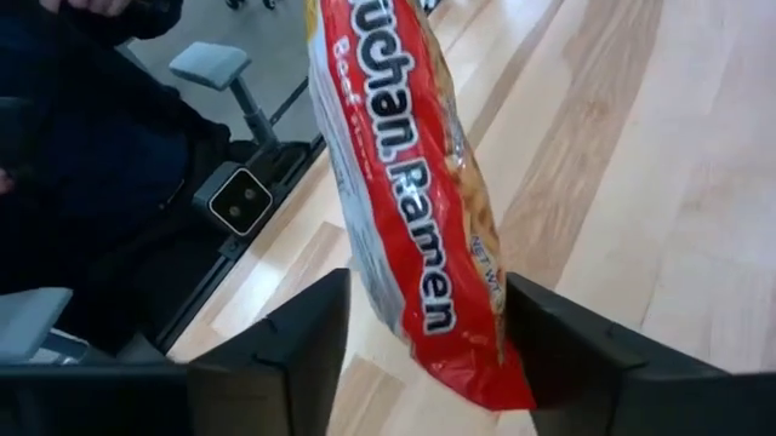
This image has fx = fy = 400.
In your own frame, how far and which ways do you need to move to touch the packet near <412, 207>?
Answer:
0.6 cm left, 3.1 cm up and 2.4 cm back
